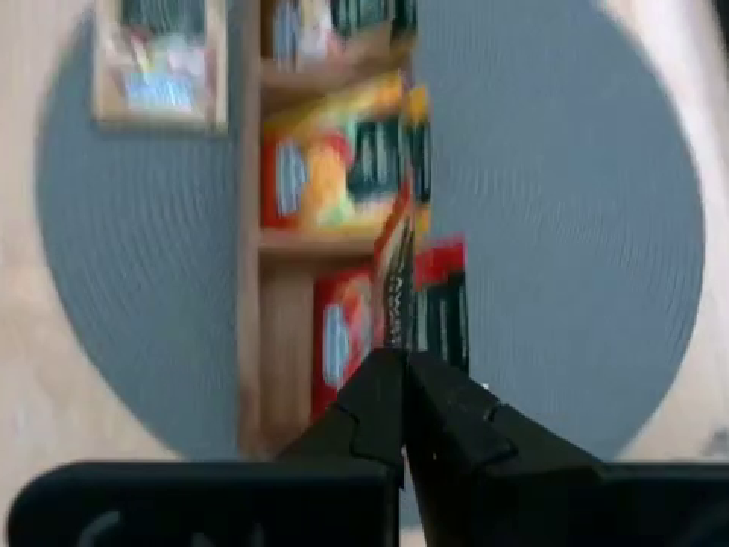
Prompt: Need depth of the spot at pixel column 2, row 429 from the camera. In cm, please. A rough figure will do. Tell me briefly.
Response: Around 20 cm.

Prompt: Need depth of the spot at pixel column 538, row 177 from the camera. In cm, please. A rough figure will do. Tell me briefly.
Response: Around 29 cm.

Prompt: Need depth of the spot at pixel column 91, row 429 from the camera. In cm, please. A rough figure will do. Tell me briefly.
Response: Around 21 cm.

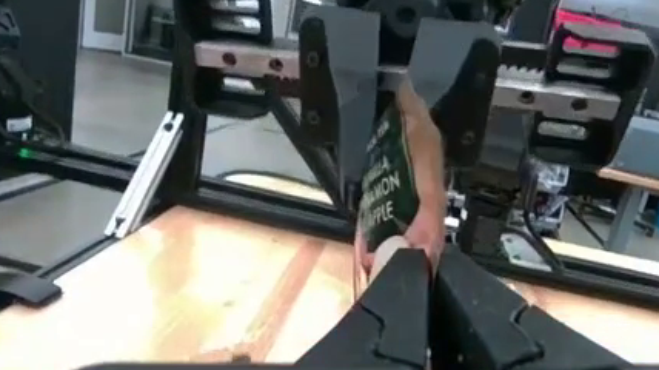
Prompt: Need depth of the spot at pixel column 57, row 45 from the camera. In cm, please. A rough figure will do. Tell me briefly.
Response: Around 258 cm.

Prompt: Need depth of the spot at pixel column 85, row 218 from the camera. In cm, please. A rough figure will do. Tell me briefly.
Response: Around 251 cm.

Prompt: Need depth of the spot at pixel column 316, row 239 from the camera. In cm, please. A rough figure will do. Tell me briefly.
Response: Around 57 cm.

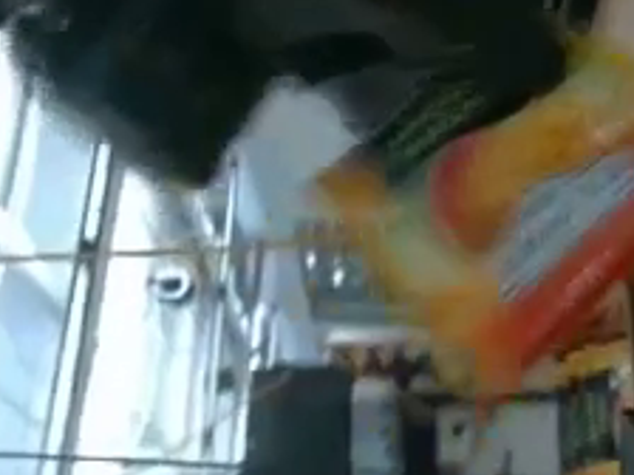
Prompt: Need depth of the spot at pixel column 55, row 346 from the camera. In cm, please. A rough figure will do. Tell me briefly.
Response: Around 321 cm.

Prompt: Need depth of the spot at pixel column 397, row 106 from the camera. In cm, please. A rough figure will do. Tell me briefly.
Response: Around 20 cm.

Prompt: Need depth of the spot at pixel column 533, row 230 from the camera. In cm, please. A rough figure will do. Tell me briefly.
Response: Around 16 cm.

